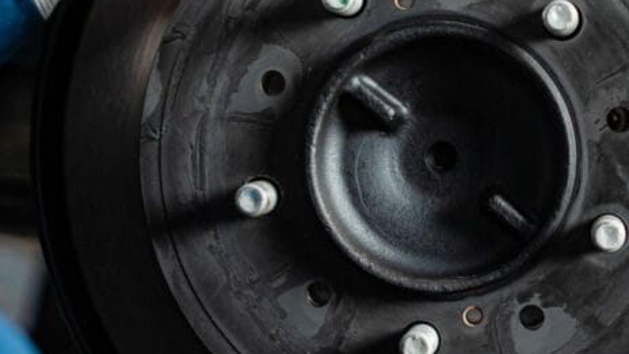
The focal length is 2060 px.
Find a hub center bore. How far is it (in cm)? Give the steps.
Location: (441, 156)
Opposite edges: (433, 292), (449, 19)
Size in pixels = sqrt((449 - 433)**2 + (292 - 19)**2) = 273 px
Real size ~ 11.3 cm
Distance from the camera = focal length * real size / size in pixels = 2060 * 11.3 / 273 = 85.3 cm
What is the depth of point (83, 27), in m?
0.884
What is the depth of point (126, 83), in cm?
87.3
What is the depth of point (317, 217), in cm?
83.4
